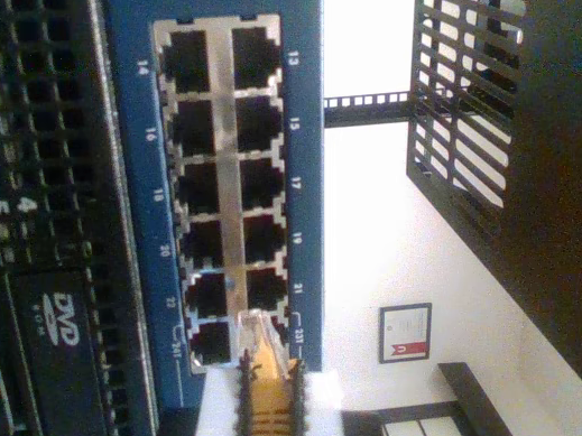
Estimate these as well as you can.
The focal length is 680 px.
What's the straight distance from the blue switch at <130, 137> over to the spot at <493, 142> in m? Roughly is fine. 0.3
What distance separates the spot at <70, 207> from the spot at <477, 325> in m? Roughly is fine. 5.7
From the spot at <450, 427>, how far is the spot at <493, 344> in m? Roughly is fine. 0.8
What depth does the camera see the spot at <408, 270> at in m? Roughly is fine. 5.1
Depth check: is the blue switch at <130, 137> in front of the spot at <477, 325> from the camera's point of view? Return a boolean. True
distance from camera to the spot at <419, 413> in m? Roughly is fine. 5.6
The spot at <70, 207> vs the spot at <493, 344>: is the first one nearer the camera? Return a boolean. True
